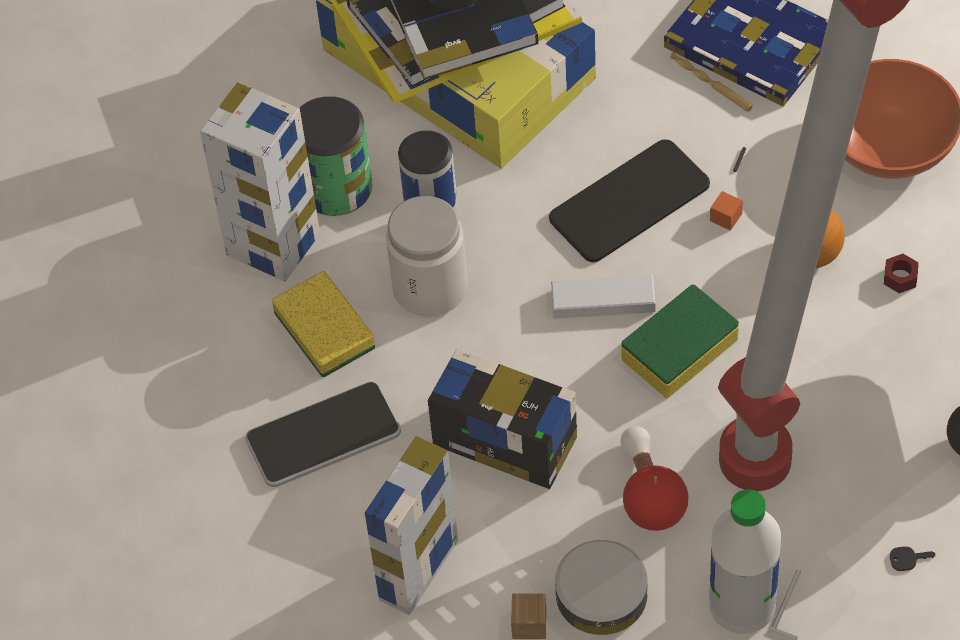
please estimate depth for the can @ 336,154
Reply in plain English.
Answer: About 9.4 ft from the camera.
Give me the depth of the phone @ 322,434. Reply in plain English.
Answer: Roughly 9.1 ft.
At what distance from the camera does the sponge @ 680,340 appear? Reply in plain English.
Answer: That's 9.2 ft.
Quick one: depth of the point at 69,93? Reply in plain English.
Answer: About 10.0 ft.
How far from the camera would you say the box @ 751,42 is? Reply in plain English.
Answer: 9.9 ft.
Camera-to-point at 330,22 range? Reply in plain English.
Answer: It's roughly 9.9 ft from the lens.
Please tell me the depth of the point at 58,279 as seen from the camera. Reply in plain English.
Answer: Approximately 9.6 ft.
